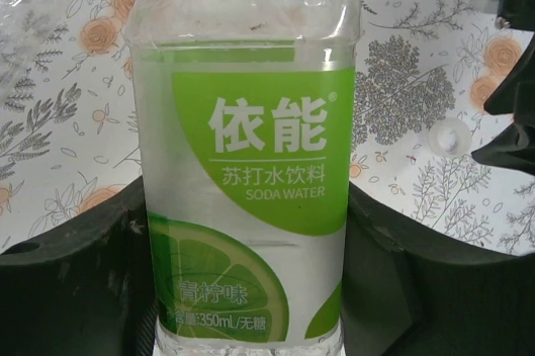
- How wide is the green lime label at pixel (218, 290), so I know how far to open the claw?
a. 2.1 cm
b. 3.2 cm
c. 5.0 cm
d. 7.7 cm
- b
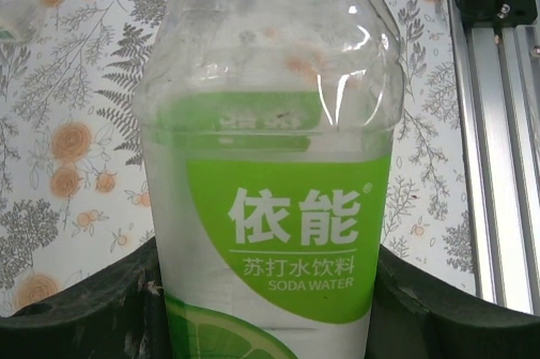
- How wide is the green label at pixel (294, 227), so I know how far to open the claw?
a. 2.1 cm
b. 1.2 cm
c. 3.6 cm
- c
